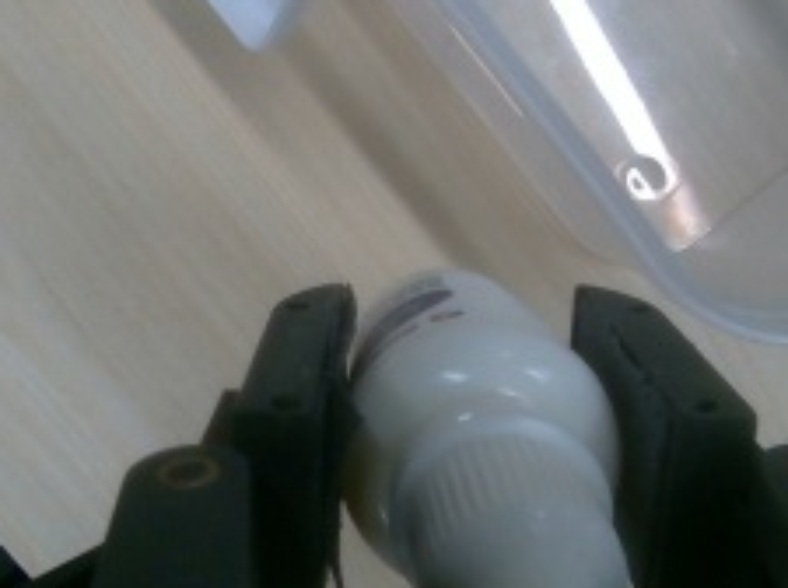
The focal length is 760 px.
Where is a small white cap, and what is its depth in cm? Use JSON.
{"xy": [516, 554], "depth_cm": 6.5}
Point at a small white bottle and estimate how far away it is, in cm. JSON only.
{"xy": [485, 453], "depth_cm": 7.3}
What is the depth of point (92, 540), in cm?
26.0
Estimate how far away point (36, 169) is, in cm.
24.1
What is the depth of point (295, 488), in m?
0.075
